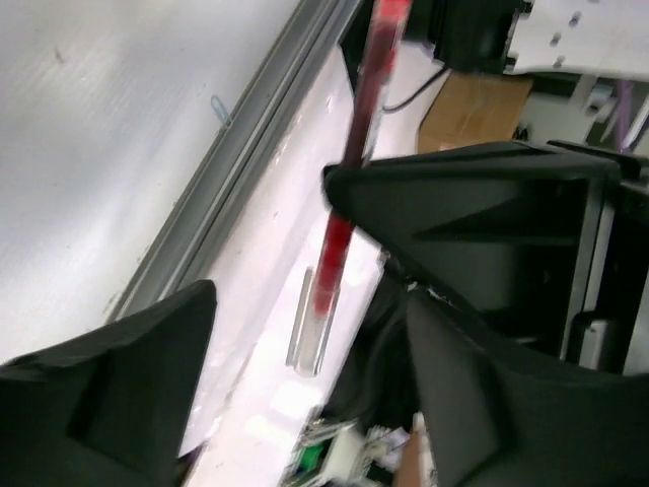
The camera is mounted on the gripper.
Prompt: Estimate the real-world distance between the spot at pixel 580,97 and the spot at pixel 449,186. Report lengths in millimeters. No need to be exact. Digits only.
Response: 893

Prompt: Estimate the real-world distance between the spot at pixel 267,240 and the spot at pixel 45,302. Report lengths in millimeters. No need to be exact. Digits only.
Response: 202

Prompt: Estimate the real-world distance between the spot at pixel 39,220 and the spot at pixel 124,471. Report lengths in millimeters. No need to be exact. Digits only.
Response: 153

